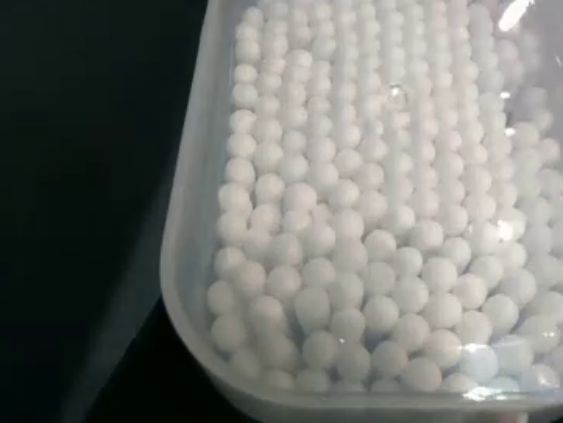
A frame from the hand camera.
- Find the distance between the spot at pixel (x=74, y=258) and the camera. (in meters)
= 0.208
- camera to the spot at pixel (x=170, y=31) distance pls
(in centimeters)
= 27.1
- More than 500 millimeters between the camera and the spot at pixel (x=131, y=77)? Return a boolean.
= False
